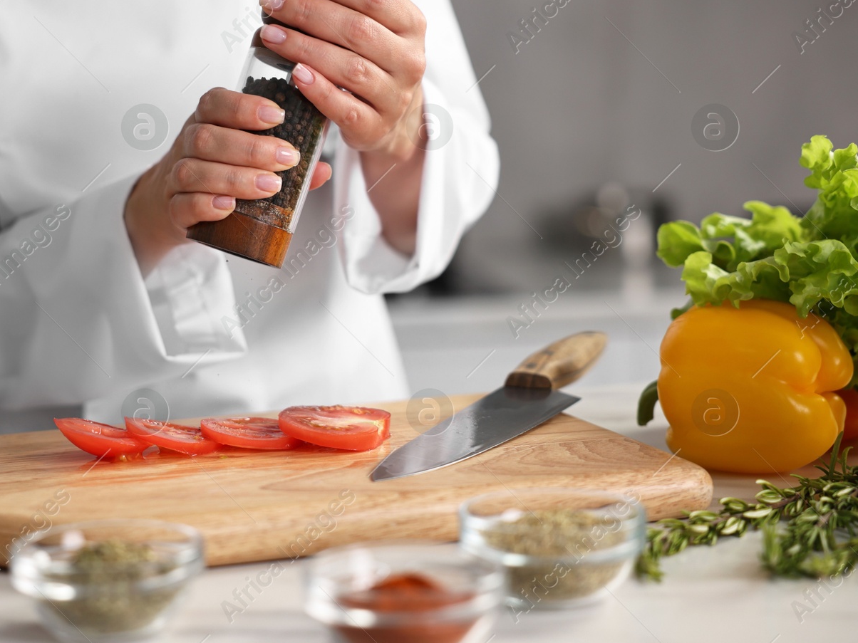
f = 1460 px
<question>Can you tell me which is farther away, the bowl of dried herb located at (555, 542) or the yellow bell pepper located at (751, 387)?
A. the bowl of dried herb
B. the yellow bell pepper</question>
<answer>B. the yellow bell pepper</answer>
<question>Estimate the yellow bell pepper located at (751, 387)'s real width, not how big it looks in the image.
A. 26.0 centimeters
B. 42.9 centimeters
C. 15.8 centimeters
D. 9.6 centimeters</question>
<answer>D. 9.6 centimeters</answer>
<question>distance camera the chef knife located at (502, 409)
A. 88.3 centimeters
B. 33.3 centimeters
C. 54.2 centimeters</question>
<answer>A. 88.3 centimeters</answer>
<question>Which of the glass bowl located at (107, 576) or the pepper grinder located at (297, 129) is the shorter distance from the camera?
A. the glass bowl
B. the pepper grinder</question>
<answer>A. the glass bowl</answer>
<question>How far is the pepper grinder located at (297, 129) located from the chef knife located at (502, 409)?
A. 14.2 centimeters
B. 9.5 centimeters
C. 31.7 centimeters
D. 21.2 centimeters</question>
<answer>D. 21.2 centimeters</answer>
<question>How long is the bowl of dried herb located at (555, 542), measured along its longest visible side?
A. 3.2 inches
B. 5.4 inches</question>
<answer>A. 3.2 inches</answer>
